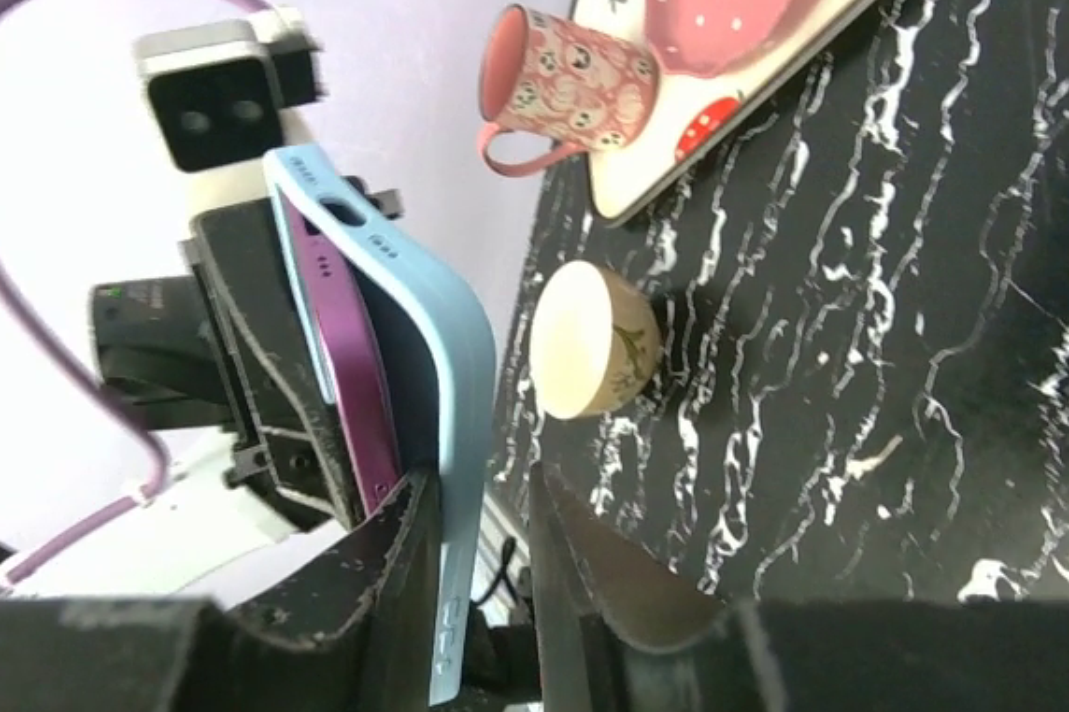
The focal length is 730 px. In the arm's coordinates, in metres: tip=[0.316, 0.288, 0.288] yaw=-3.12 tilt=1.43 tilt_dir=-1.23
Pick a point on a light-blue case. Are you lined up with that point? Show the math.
Light-blue case: at (428, 290)
Where the gripper would land, going straight down: right of the image
Gap right in the image ≈ 0.032 m (measured parallel to the ground, though from here the point appears left of the landing spot)
Gap up in the image ≈ 0.022 m
Image right, in the arm's axes = (cos(yaw), sin(yaw)) = (cos(-3.12), sin(-3.12)) = (-1.000, -0.022)
Image up, in the arm's axes = (-sin(yaw), cos(yaw)) = (0.022, -1.000)
Move = gap right × image right + gap up × image up = 0.032 × (-1.000, -0.022) + 0.022 × (0.022, -1.000) = (-0.032, -0.023) m
Goal = tip + move = (0.316, 0.288) + (-0.032, -0.023) = (0.284, 0.265) m
Distance to move = √((-0.032)² + (-0.023)²) = 0.039 m
Lined up (within 0.02 m)? 0.039 ≥ 0.02, so no
